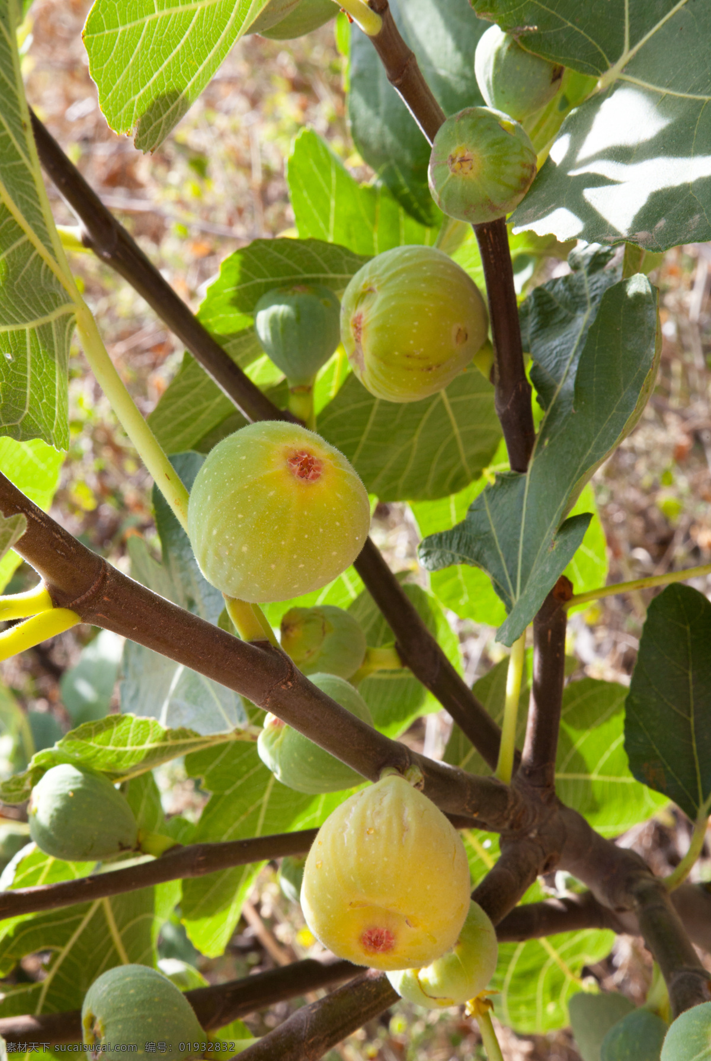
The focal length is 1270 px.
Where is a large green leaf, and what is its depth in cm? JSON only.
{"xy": [560, 458], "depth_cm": 39.0}
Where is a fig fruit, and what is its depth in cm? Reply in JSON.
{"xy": [386, 880], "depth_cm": 30.1}
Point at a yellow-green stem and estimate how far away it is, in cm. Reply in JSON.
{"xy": [131, 417], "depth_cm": 33.9}
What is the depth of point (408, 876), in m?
0.302
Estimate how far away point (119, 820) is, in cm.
45.0
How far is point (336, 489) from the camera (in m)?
0.309
